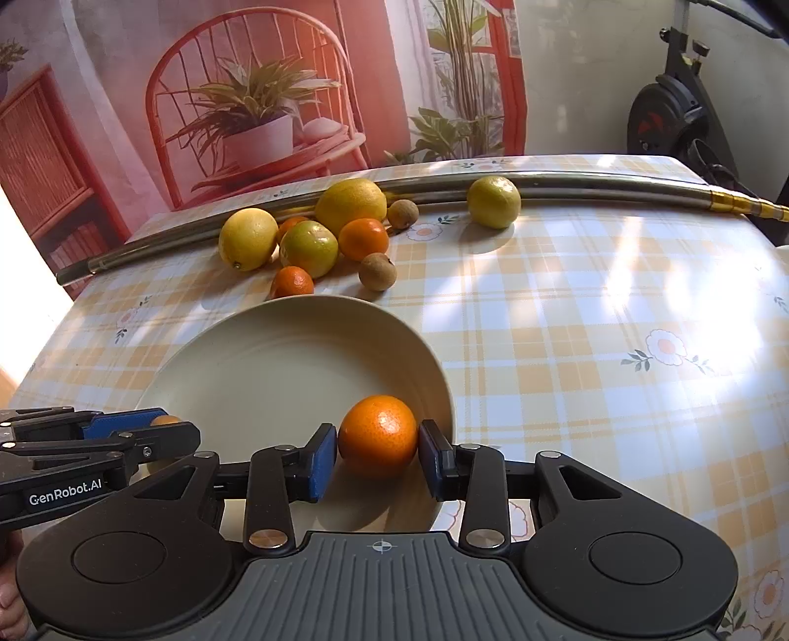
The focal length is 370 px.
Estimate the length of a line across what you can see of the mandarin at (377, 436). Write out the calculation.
Real size ~ 3.3 cm
Edges: (374, 478), (381, 395)
Size in pixels = sqrt((381 - 374)**2 + (478 - 395)**2) = 83 px
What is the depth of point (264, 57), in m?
0.502
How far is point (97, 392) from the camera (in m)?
0.261
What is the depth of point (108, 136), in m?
0.451
